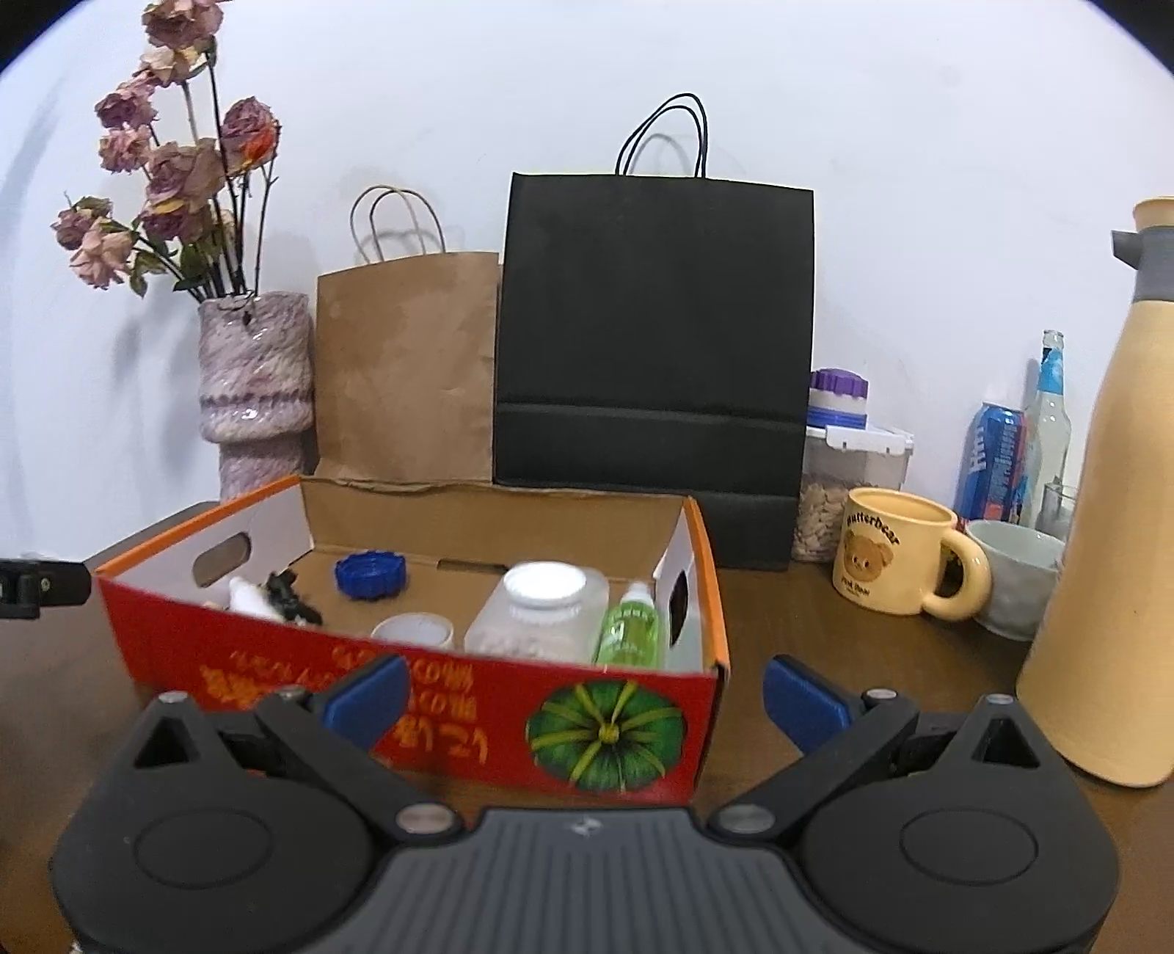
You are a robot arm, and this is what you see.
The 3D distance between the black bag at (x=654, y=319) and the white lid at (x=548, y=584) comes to 24.8 cm.
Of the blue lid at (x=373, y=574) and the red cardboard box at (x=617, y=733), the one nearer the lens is the red cardboard box.
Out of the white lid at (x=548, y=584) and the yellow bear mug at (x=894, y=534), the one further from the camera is the yellow bear mug.
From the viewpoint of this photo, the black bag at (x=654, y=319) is 40.9 cm away.
